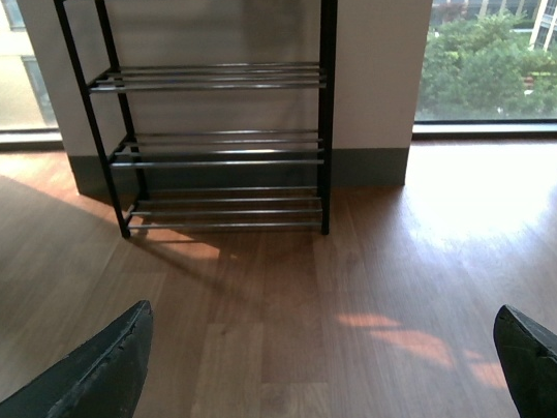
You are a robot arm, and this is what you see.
Between the spot at pixel (157, 329) and the spot at pixel (398, 128), the one more in the foreground is the spot at pixel (157, 329).
The 3D distance between the spot at pixel (398, 128) and the spot at pixel (45, 221) comes to 961 mm.
Comparing how far the spot at pixel (280, 228) and the spot at pixel (460, 144) are from the camera, the nearer is the spot at pixel (280, 228).
In this image, the depth of the spot at pixel (49, 73) is roughly 1055 mm.
